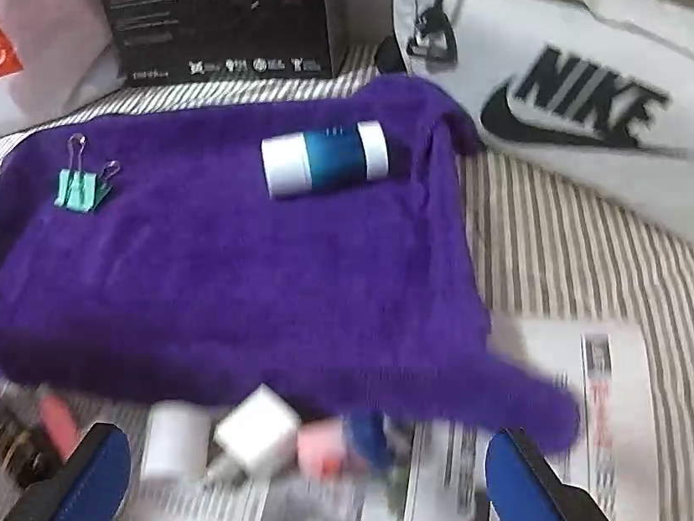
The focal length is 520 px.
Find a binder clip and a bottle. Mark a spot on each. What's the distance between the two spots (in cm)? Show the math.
Binder clip: pixel (80, 186), depth ≈ 34.4 cm
Bottle: pixel (324, 157), depth ≈ 30.3 cm
Difference across the image ≈ 17.6 cm
Depth difference = 34.4 - 30.3 = 4.1 cm
Distance = sqrt(difference across the image^2 + depth difference^2) = sqrt(17.6^2 + 4.1^2) = 18.1 cm
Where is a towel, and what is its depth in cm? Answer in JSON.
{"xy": [213, 276], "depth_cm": 29.2}
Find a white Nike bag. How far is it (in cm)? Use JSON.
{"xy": [632, 56], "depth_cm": 22.5}
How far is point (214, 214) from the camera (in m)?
0.326
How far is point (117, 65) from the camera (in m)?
0.463
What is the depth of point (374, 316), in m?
0.259
